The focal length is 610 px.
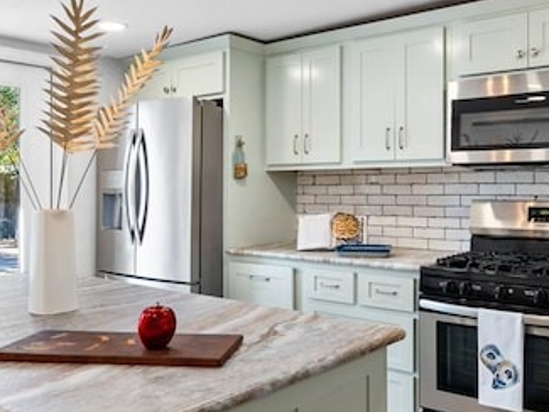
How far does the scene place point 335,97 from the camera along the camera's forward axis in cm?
355

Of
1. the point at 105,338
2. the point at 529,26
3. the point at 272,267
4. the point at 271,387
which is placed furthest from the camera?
the point at 272,267

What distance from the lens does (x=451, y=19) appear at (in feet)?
9.90

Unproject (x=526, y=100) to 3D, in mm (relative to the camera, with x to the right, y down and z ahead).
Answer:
(1161, -486, 2714)

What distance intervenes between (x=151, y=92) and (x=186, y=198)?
0.97 meters

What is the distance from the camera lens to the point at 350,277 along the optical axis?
316cm

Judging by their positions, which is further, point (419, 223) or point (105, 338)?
point (419, 223)

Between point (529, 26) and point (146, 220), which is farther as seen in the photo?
point (146, 220)

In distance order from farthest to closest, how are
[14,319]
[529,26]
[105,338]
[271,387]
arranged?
1. [529,26]
2. [14,319]
3. [105,338]
4. [271,387]

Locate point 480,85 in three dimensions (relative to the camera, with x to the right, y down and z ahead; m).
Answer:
(0.99, -0.58, 2.86)

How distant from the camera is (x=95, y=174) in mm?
4355

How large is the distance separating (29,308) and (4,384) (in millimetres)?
706

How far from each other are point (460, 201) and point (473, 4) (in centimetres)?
106

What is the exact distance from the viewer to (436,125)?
10.2 ft

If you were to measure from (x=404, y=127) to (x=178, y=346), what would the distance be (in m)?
2.17

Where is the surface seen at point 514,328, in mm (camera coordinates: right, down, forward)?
(996, 508, 2441)

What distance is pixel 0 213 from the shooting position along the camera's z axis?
407cm

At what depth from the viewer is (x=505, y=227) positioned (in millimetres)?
3062

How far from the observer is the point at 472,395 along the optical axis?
2.62m

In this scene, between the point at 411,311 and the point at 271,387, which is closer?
the point at 271,387

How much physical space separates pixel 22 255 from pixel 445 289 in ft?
9.29

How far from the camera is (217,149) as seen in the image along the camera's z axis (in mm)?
3798

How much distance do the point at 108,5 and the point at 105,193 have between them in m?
1.40
